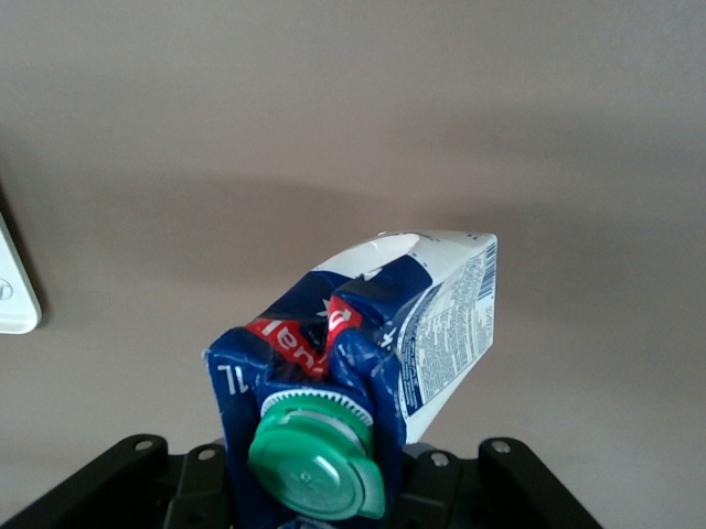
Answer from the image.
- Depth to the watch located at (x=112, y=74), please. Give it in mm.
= Not in this picture.
